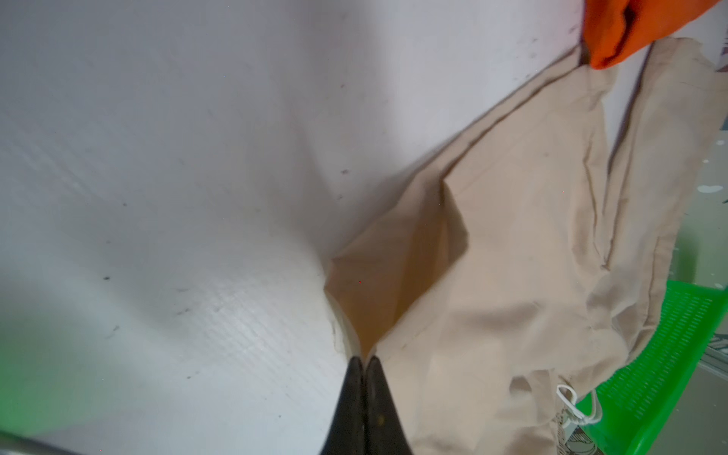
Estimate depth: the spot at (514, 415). ~0.291m
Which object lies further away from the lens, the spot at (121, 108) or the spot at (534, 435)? the spot at (534, 435)
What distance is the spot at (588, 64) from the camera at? ~0.189m
